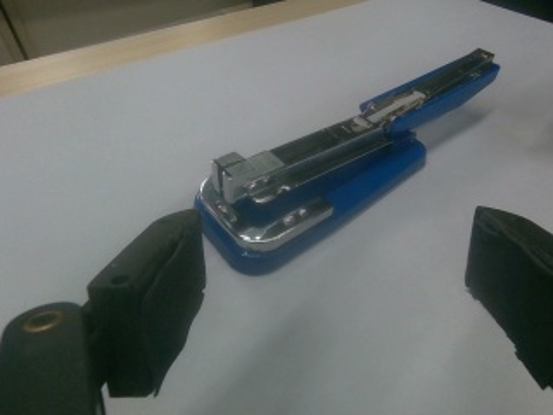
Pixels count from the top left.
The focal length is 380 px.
Query: From this vantage point, how far off is the blue stapler at (x=339, y=170) (cm)?
Result: 18.9 cm
Query: Depth-wise, the spot at (x=438, y=45) or the spot at (x=358, y=168): which comes first?
Result: the spot at (x=358, y=168)
Query: Does the camera see the spot at (x=329, y=306) from a shorter distance than the spot at (x=187, y=70)?
Result: yes
Query: Which one is more in the foreground, the spot at (x=132, y=78) or the spot at (x=277, y=166)?
Result: the spot at (x=277, y=166)
